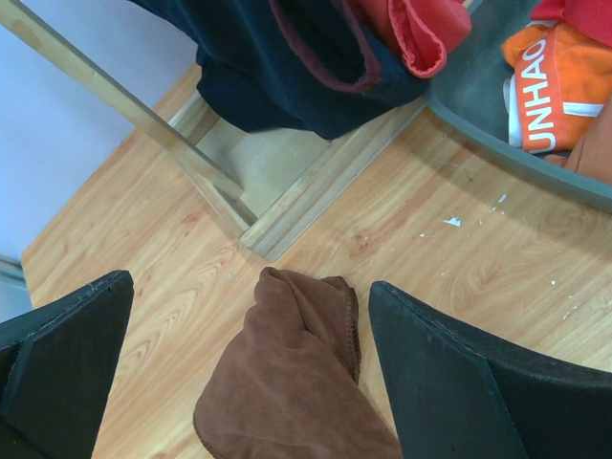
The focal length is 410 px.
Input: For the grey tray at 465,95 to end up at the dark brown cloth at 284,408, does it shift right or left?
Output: left
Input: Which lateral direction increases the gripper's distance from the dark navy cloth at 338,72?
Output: left
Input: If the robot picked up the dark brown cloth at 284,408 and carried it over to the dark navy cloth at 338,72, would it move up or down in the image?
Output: up
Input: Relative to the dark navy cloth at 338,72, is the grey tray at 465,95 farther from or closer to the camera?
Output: farther
